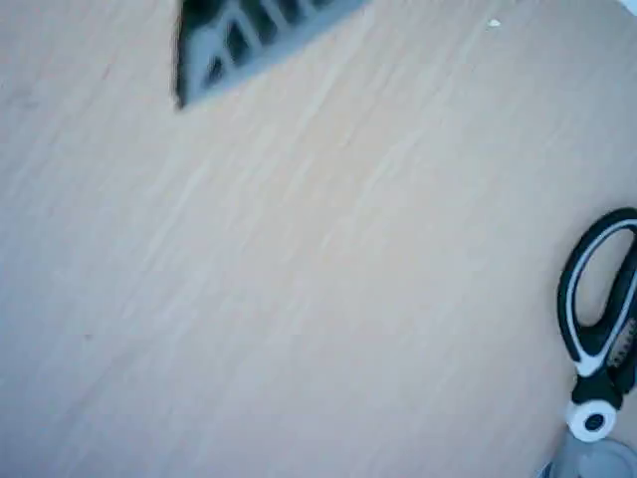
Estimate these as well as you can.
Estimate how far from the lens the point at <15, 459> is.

324 millimetres

